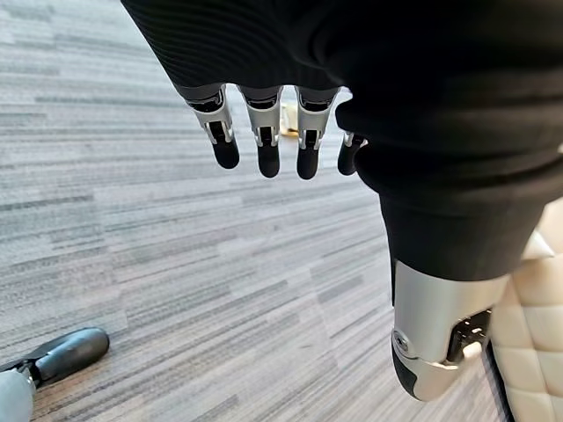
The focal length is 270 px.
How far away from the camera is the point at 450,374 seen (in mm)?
71

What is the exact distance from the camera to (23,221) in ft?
1.594

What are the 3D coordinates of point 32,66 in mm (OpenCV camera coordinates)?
(-507, -320, 540)

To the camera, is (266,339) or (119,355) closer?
(119,355)

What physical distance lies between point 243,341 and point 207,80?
655mm

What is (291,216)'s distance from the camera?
81.5 cm

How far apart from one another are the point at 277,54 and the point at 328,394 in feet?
2.847

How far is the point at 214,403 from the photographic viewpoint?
0.592 m

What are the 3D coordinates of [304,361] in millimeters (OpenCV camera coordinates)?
(48, 365, 742)

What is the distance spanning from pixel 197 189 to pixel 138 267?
0.220 meters

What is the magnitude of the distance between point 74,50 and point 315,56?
0.780 metres

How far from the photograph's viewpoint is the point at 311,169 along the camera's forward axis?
19.1cm

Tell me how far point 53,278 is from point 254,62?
0.597m

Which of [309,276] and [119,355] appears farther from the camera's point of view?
[309,276]

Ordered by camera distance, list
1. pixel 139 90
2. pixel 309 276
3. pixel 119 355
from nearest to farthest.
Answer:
1. pixel 119 355
2. pixel 139 90
3. pixel 309 276

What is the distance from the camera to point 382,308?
962 mm

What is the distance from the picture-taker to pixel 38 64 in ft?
1.794

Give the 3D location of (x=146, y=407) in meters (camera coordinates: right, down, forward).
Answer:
(-0.269, 0.346, 0.526)

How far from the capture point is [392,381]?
36.27 inches

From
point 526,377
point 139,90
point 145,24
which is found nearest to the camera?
point 145,24

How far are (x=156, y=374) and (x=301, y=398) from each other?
373 millimetres

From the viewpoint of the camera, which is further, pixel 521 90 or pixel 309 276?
pixel 309 276

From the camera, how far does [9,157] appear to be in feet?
1.619
